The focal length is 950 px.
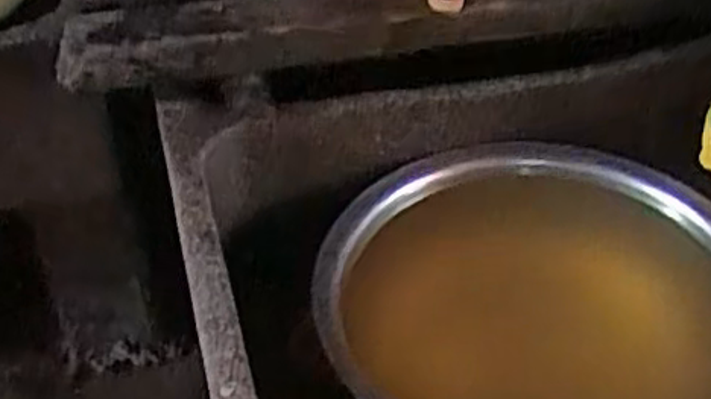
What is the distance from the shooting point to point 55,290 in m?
1.216

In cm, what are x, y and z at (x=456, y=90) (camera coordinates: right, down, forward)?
(8.6, -9.2, 81.8)

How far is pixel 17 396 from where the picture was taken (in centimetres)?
127.6

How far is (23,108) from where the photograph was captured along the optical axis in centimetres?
95.5

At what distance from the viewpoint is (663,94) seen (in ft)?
2.754

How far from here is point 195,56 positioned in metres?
0.775

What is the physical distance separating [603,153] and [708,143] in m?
0.088

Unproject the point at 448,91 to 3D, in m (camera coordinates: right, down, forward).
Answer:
(0.079, -0.090, 0.814)

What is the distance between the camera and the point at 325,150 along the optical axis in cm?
80.7

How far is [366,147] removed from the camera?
0.813 m

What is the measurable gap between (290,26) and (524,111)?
216mm

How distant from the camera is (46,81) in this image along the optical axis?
93.9 centimetres

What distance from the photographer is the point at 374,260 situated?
0.794m

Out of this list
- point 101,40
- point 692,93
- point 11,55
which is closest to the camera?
point 101,40

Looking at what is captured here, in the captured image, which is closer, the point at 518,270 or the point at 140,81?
the point at 140,81

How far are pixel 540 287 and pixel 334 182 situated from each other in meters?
0.206

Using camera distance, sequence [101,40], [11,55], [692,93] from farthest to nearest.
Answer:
[11,55] > [692,93] > [101,40]

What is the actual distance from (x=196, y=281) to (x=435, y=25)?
323 mm

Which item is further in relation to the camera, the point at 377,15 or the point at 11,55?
the point at 11,55

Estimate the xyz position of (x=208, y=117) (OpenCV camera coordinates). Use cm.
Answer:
(-11.5, -6.4, 76.5)

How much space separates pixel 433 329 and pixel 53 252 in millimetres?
590

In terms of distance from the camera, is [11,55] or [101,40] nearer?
[101,40]

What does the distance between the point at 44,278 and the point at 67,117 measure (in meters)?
0.322
